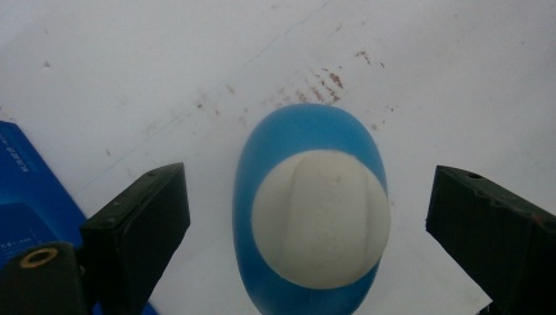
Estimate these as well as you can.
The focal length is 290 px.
Q: At which pixel can you see the white cap, and how far away, in mm?
A: x=320, y=218, 58mm
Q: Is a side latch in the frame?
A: No
